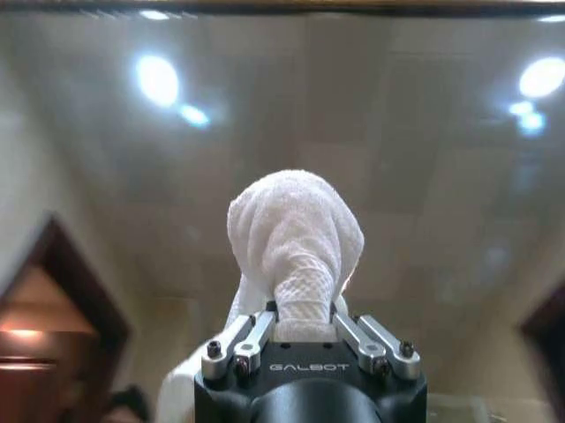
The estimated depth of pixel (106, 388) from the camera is 51.0 inches.
